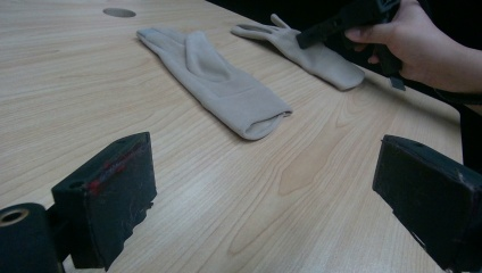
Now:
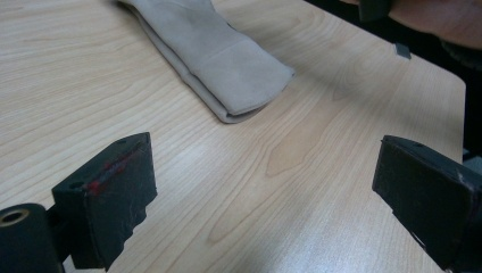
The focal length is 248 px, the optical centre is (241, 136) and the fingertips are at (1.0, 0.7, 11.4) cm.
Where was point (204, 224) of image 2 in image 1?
[224, 237]
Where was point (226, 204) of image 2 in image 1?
[244, 219]
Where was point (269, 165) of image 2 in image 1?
[281, 184]
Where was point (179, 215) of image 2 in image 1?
[200, 228]
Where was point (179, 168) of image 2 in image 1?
[199, 187]
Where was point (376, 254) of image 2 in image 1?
[389, 267]
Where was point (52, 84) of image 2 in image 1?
[84, 113]
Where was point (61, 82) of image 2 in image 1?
[92, 111]
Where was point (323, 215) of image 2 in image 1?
[335, 230]
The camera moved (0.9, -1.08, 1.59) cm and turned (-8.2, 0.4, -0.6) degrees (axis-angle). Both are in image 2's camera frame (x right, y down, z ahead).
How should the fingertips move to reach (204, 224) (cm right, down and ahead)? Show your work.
Match in image 1: (224, 237)
Lens distortion: small
Corrected for the turn = (224, 237) rotated by (8.2, -0.4, 0.6) degrees = (222, 198)
Parallax in y = 198 - 224 = -26 px
Pixels from centre = 198 - 136 = 62 px
Depth = (focal length * move down - pixels from centre * move ahead) / parallax = (248 * (-1.08) - 62 * 1.59) / (-26) = (-267.84 - 98.58) / (-26) = -366.42 / (-26) = 14.1 cm
Right of the camera = (x - centre x) * depth / focal length = (204 - 241) * 14.1 / 248 = -2.1 cm
Down from the camera = (y - centre y) * depth / focal length = (224 - 136) * 14.1 / 248 = 5.0 cm
From the fingertips = (right, down, depth) - fingertips = (-2.1, 5.0, 14.1) - (1.0, 0.7, 11.4) = (-3.1, 4.3, 2.7) cm
Between the fingers? no
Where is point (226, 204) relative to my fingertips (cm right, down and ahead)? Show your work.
Match in image 1: (244, 219)
Lens distortion: small
Corrected for the turn = (244, 219) rotated by (8.2, -0.4, 0.6) degrees = (242, 181)
Parallax in y = 181 - 204 = -23 px
Pixels from centre = 181 - 136 = 45 px
Depth = (focal length * move down - pixels from centre * move ahead) / parallax = (248 * (-1.08) - 45 * 1.59) / (-23) = (-267.84 - 71.55) / (-23) = -339.39 / (-23) = 14.8 cm
Right of the camera = (x - centre x) * depth / focal length = (226 - 241) * 14.8 / 248 = -0.9 cm
Down from the camera = (y - centre y) * depth / focal length = (204 - 136) * 14.8 / 248 = 4.1 cm
From the fingertips = (right, down, depth) - fingertips = (-0.9, 4.1, 14.8) - (1.0, 0.7, 11.4) = (-1.9, 3.4, 3.4) cm
Between the fingers? no
